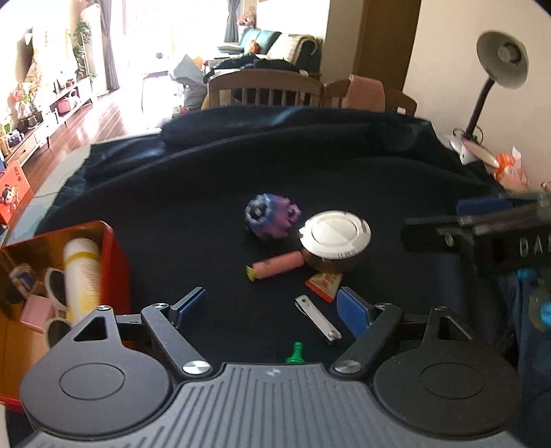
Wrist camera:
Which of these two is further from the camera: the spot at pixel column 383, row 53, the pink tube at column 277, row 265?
The spot at pixel column 383, row 53

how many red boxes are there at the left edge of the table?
one

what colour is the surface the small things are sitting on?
black

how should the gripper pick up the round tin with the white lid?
grip it gently by its sides

